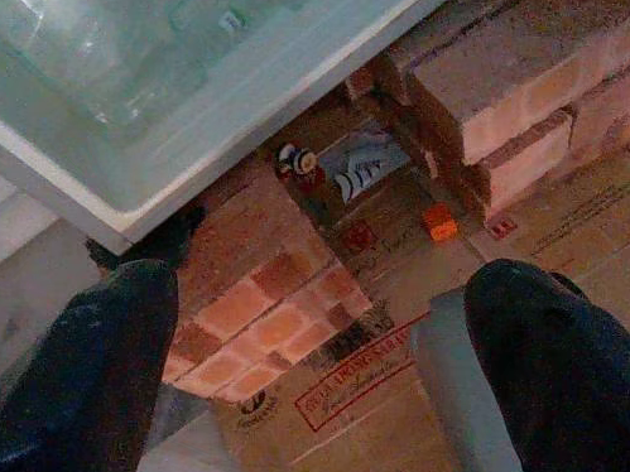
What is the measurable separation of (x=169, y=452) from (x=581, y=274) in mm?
508

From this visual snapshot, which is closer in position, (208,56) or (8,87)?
(8,87)

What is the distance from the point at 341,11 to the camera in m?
0.478

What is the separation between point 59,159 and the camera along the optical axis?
0.416 metres

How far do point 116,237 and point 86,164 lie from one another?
70 mm

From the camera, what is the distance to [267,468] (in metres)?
0.538

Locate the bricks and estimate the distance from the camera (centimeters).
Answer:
(438, 107), 46.3 centimeters

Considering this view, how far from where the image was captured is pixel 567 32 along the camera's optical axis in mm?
444

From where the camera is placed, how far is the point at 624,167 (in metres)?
0.554

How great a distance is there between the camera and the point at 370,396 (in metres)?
0.534

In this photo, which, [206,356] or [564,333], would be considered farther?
[206,356]

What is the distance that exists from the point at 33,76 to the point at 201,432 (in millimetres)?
428

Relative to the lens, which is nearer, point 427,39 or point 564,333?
point 564,333

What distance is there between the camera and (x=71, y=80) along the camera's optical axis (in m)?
0.462

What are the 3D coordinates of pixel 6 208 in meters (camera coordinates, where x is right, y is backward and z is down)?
(-0.537, -0.864, -0.047)

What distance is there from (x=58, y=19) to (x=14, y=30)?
37 millimetres

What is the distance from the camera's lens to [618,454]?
2.44 inches

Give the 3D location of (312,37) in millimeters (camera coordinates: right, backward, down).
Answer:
(-3, -476, -182)
